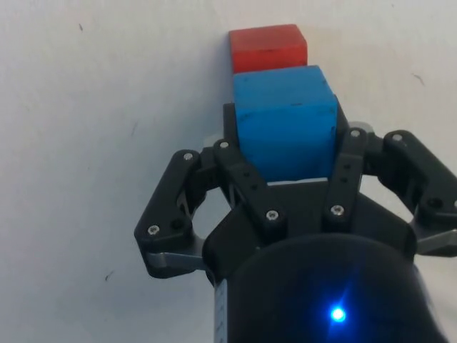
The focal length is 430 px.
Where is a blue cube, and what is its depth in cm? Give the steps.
Pixel: (288, 156)
Edges: (238, 130), (336, 119)
Span in pixels = √((336 − 238)² + (130 − 119)²) = 99 px
Real span ≈ 4.3 cm
Distance = focal length × real span ÷ span in pixels = 430 × 4.3 ÷ 99 = 18.7 cm
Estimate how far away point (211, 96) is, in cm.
34.2
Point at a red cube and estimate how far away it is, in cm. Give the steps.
Pixel: (278, 46)
Edges: (231, 52), (306, 43)
Span in pixels = √((306 − 231)² + (52 − 43)²) = 76 px
Real span ≈ 4.6 cm
Distance = focal length × real span ÷ span in pixels = 430 × 4.6 ÷ 76 = 26.0 cm
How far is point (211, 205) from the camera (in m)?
0.402
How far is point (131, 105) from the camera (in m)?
0.344
